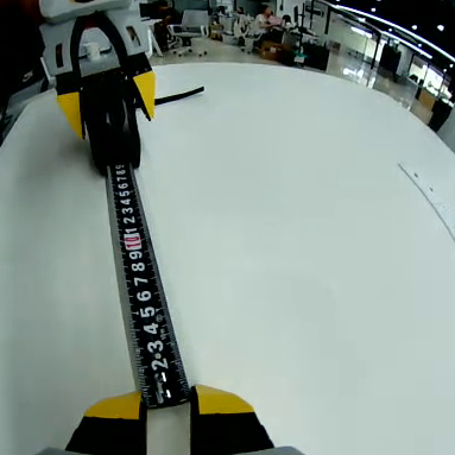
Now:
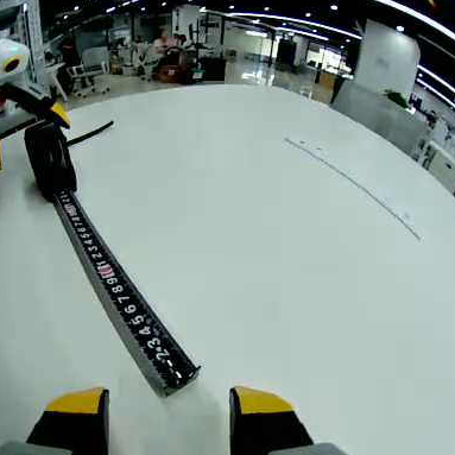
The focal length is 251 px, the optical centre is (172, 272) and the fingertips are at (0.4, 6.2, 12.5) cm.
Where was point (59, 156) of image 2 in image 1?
[122, 118]
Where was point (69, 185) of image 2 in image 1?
[131, 153]
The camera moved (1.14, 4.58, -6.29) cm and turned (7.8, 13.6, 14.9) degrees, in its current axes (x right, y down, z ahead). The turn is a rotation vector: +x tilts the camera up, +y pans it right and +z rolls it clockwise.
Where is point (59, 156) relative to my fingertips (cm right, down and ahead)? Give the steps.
Match in image 1: (122, 118)
Lens distortion: too large to triangulate
Depth ≈ 24.1 cm
Right of the camera ≈ -12.6 cm
Down from the camera ≈ -13.1 cm
Offset = (right, down, depth) − fingertips = (-12.6, -13.1, 24.1) − (0.4, 6.2, 12.5) = (-13.0, -19.3, 11.6) cm
Between the fingers? no
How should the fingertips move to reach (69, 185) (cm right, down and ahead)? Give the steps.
Match in image 1: (131, 153)
Lens distortion: too large to triangulate
Depth ≈ 26.3 cm
Right of the camera ≈ -12.0 cm
Down from the camera ≈ -10.1 cm
Offset = (right, down, depth) − fingertips = (-12.0, -10.1, 26.3) − (0.4, 6.2, 12.5) = (-12.4, -16.3, 13.8) cm
Between the fingers? no
